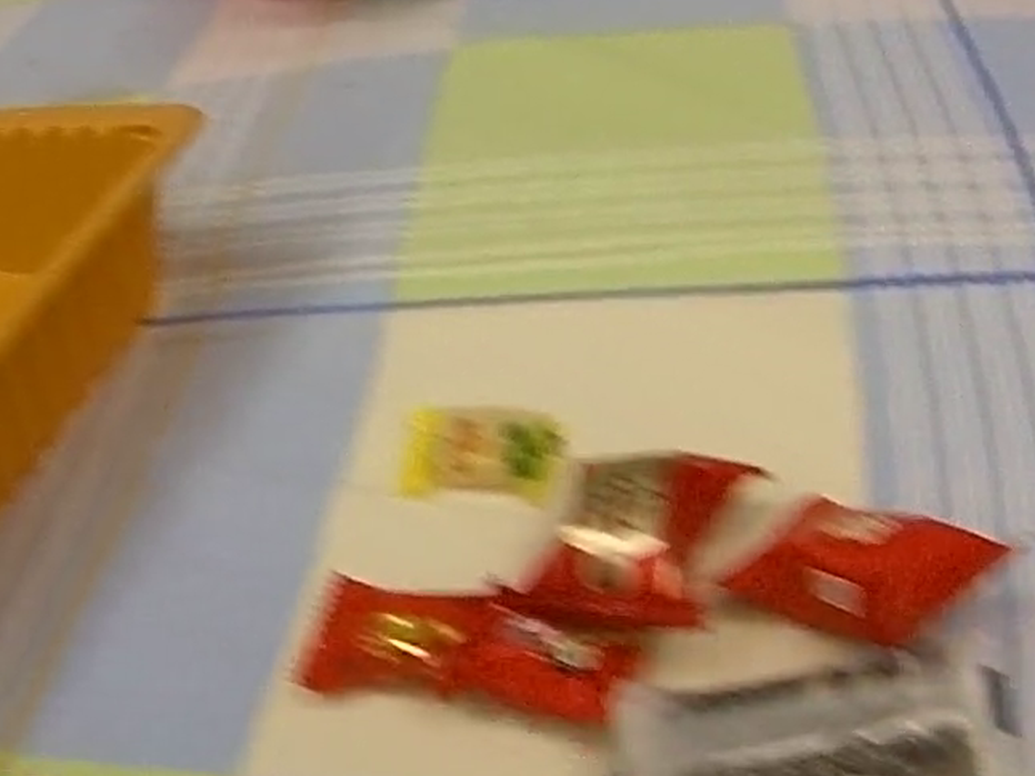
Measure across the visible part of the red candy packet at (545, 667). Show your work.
Physical size ≈ 3.5 cm
Opposite edges: (470, 644), (615, 689)
Apparent size = √((615 − 470)² + (689 − 644)²) = 152 px
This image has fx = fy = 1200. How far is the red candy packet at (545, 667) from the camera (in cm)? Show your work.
Depth = focal length × physical size ÷ apparent size = 1200 × 3.5 ÷ 152 = 27.6 cm
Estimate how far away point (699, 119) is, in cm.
41.7
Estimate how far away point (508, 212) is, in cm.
40.9
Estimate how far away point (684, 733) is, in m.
0.24
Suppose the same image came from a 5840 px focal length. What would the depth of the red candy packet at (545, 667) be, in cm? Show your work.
Depth = focal length × physical size ÷ apparent size = 5840 × 3.5 ÷ 152 = 134.5 cm
